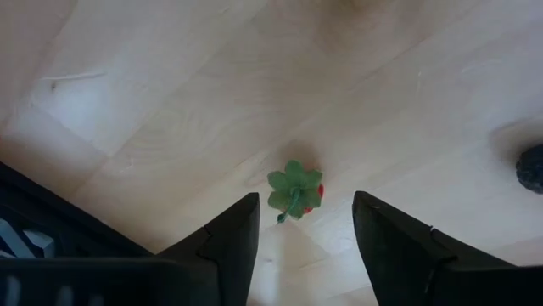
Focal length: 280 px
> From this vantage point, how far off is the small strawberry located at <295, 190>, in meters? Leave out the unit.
0.134
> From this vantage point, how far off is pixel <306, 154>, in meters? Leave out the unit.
0.138
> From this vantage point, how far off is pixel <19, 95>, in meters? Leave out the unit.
0.135
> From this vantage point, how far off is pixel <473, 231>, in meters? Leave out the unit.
0.159
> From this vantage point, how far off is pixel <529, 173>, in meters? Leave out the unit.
0.122
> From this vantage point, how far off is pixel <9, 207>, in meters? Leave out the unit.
0.154
